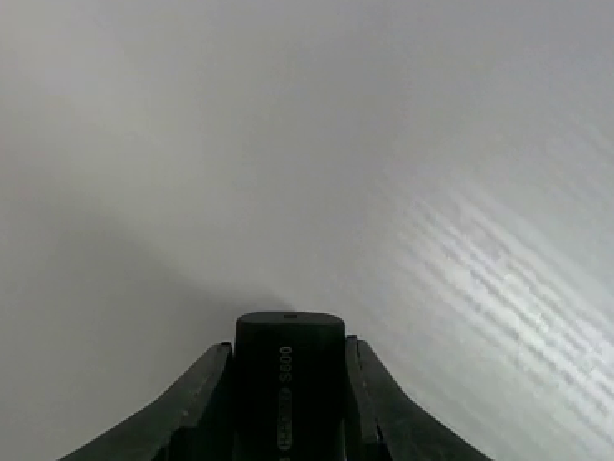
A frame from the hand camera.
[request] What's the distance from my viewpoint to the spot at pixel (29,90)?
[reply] 17.9 centimetres
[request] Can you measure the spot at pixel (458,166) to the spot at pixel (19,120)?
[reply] 12.0 centimetres
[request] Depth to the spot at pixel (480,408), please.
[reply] 17.5 centimetres
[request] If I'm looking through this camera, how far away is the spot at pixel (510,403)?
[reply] 17.5 centimetres
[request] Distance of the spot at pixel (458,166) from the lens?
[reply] 18.1 centimetres
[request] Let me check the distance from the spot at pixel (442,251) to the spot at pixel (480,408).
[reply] 4.4 centimetres
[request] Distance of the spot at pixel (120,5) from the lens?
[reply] 18.2 centimetres
